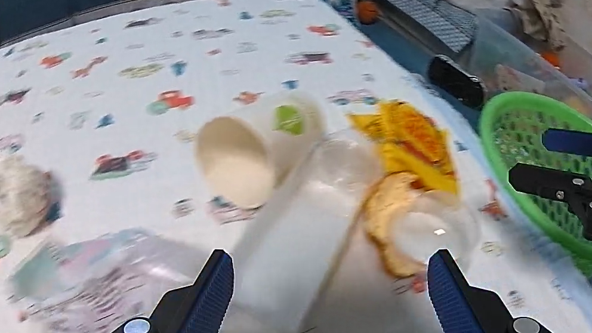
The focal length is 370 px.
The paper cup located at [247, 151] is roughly 2.1in across.
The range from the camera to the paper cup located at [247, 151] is 10.4in.
